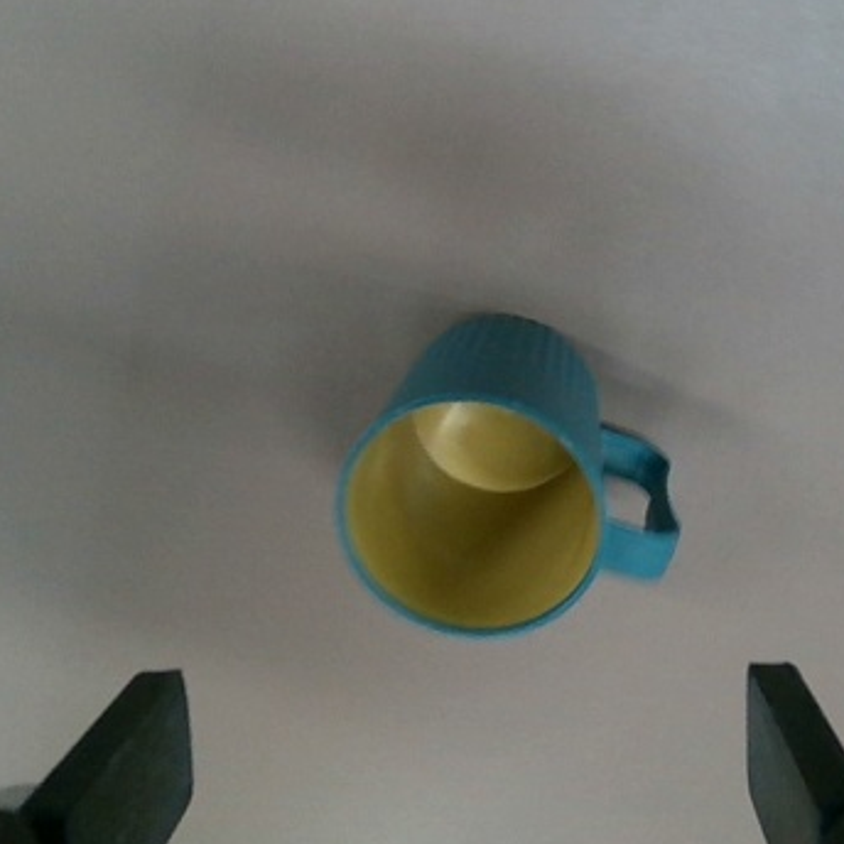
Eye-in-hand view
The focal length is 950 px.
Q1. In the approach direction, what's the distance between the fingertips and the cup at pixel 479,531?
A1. 187 millimetres

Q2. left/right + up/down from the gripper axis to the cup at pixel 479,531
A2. left: 7 millimetres; down: 34 millimetres

